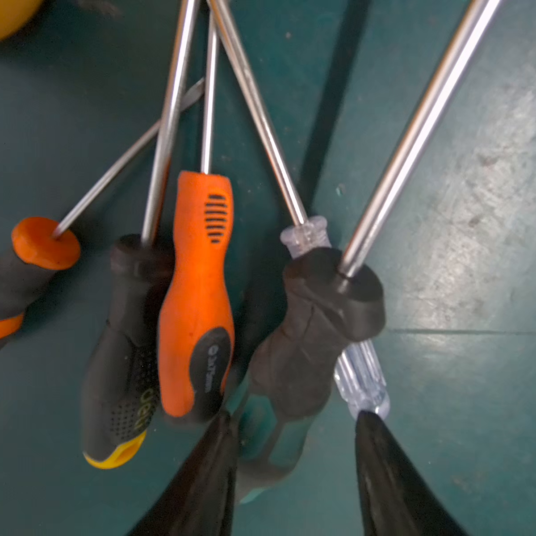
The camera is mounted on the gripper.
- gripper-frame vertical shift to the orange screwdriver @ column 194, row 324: Up: 2.9 cm.
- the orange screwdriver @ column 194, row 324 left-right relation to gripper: Left.
